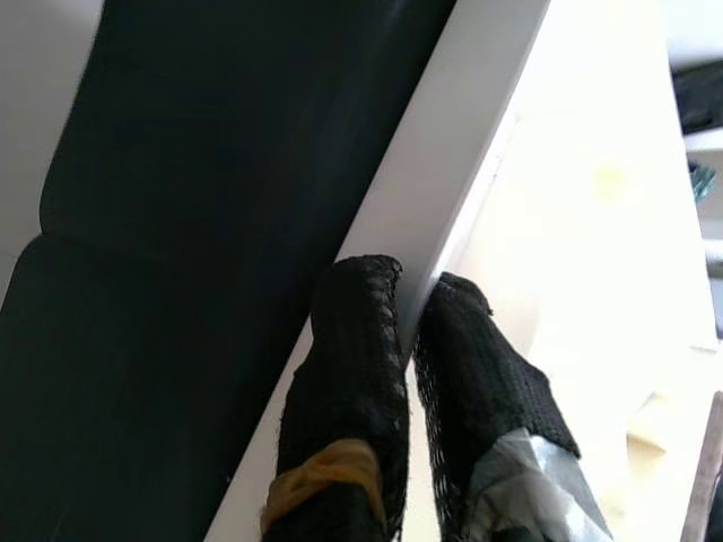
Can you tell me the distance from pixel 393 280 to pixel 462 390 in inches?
0.91

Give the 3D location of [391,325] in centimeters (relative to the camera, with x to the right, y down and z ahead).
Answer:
(0.5, 0.9, 6.8)

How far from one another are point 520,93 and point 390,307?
5.4 cm

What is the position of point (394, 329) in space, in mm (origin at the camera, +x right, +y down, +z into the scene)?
(5, 9, 69)

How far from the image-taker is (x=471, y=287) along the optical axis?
0.085 m

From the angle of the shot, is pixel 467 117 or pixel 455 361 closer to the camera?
pixel 455 361

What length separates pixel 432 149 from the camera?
3.94 inches

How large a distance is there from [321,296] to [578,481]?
46 millimetres

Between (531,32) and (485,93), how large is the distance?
15 millimetres

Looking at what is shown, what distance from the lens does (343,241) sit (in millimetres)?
103

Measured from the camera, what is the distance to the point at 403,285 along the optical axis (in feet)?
0.286

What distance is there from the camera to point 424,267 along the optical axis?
3.37 inches

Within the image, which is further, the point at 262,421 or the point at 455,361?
the point at 262,421

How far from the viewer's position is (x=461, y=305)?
77 mm

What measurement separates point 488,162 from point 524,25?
1.29 inches

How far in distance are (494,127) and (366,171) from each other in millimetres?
32

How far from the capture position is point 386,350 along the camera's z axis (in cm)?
6.4

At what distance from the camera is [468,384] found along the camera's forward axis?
6.4 cm

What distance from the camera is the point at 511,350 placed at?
0.222 feet

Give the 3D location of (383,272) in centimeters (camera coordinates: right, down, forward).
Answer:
(0.4, 0.1, 7.7)
